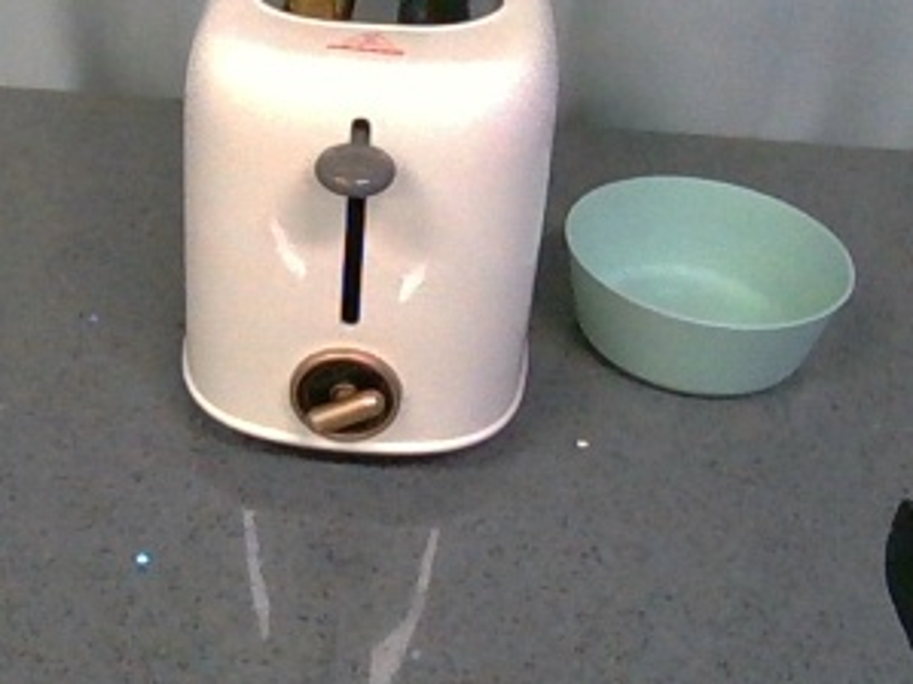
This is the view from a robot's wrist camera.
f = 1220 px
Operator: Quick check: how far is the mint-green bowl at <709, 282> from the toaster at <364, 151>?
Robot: Around 28 cm
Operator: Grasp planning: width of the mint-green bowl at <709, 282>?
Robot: Around 11 cm
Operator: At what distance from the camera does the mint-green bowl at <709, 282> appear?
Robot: Around 57 cm
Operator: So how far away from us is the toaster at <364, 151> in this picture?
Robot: Around 37 cm
